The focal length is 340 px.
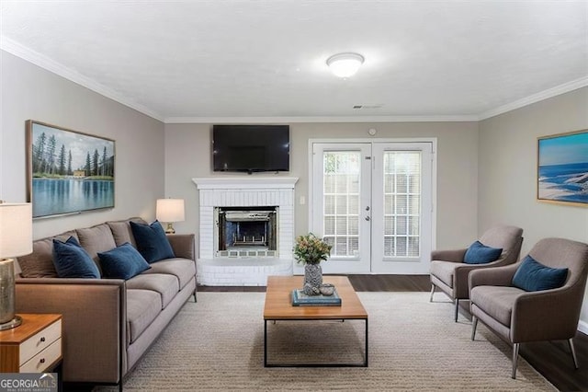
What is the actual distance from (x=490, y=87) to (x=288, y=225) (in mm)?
3153

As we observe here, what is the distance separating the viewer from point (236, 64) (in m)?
2.91

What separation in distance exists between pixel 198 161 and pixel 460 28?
4.04 meters

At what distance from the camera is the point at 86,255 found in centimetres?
263

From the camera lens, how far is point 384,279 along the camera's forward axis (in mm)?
5066

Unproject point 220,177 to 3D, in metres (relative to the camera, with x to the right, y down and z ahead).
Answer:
(-1.13, -0.29, 5.28)

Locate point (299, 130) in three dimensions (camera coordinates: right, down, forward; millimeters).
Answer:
(78, -1018, 5277)

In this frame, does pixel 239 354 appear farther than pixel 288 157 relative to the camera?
No

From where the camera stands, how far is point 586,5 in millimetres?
1932

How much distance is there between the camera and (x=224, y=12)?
2023 millimetres

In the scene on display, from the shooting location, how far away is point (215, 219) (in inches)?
206

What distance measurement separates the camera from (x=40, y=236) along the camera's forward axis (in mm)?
2760

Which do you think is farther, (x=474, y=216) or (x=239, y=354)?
(x=474, y=216)

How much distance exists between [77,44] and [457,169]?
501cm

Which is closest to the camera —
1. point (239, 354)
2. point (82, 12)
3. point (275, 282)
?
point (82, 12)

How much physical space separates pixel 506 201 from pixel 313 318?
11.1ft

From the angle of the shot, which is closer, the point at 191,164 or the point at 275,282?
the point at 275,282

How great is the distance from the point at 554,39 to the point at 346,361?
2803mm

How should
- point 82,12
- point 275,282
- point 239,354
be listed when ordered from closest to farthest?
1. point 82,12
2. point 239,354
3. point 275,282

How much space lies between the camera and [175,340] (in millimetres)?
3076

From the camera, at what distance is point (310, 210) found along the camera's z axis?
5.32 meters

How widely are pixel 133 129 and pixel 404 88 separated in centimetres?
332

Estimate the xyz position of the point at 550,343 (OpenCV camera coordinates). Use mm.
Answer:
(2267, 1302, 3006)
